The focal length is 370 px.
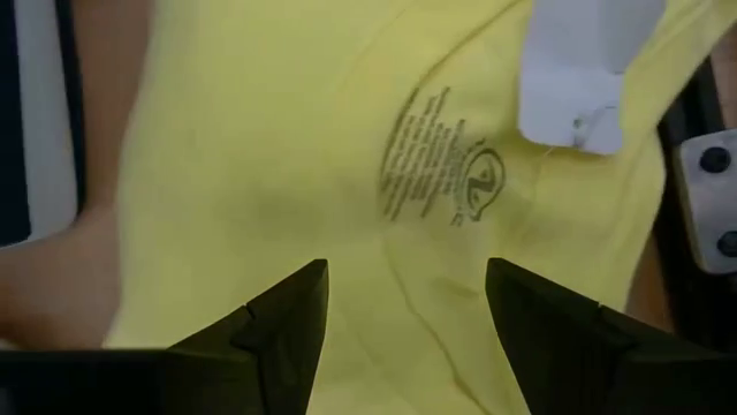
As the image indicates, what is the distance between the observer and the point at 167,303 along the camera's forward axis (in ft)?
0.557

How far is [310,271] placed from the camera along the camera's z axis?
95mm

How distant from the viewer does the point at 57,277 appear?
7.31 inches

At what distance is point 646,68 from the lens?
4.32 inches

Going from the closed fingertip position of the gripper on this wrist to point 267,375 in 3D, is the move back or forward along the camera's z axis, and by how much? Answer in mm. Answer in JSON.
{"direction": "back", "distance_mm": 49}

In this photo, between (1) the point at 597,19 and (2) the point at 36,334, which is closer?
(1) the point at 597,19

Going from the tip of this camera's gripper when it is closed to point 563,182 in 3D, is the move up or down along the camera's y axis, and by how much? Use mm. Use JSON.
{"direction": "up", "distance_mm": 27}

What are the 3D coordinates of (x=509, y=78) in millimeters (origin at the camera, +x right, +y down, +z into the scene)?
(44, -40, 114)

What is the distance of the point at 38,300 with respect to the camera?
18.7 cm

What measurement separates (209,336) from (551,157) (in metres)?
0.107

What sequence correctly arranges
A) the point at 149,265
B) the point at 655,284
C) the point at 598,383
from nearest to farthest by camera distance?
the point at 598,383 → the point at 655,284 → the point at 149,265

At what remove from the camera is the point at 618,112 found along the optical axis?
110 mm

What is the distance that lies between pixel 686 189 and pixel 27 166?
255mm

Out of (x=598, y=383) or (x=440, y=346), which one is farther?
(x=440, y=346)

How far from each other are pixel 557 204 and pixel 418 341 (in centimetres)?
6.7

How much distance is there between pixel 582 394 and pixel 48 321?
0.236 m

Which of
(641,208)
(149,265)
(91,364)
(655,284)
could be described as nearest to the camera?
(91,364)

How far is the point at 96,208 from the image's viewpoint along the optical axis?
18.5cm

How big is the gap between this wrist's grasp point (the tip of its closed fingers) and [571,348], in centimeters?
5.0

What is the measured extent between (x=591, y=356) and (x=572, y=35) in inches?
3.60

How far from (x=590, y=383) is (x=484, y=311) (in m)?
0.065

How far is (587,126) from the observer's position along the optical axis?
10.8 centimetres

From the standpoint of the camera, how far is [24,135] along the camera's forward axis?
15.5cm

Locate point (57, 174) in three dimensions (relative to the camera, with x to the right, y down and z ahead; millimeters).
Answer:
(-143, -16, 168)

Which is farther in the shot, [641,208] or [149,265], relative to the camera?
[149,265]

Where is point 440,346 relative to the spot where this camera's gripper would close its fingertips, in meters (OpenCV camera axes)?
(0.015, 0.030, 0.023)

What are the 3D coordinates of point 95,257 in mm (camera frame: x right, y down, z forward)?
(-138, 24, 184)
